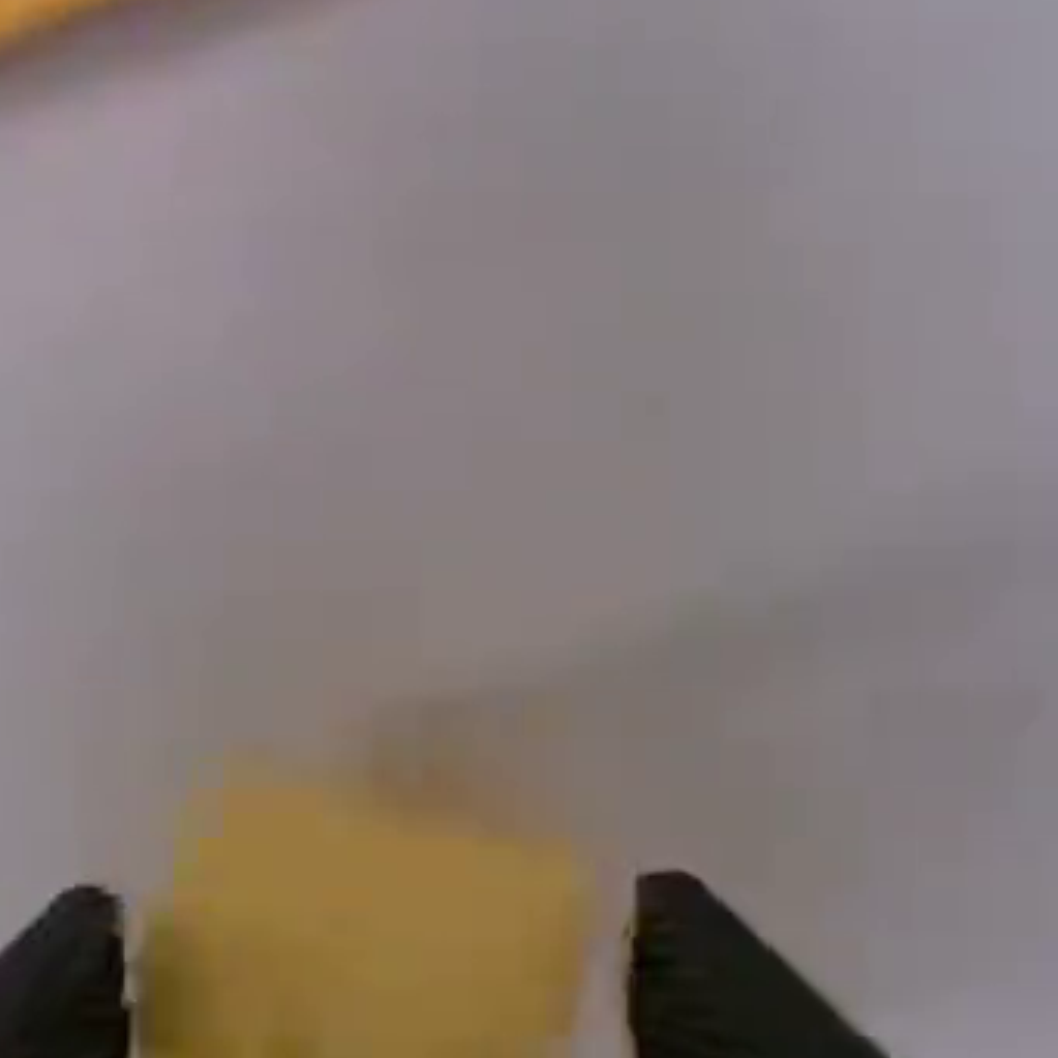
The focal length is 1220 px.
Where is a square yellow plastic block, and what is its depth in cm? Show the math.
Pixel: (361, 969)
Edge pixels: (141, 984), (560, 1054)
Apparent span = √((560 - 141)² + (1054 - 984)²) = 425 px
Actual span ≈ 3.3 cm
Distance from the camera = focal length · actual span / apparent span = 1220 · 3.3 / 425 = 9.5 cm
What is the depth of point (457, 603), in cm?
11.1
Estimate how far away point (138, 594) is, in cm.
11.2
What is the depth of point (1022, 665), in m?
0.110
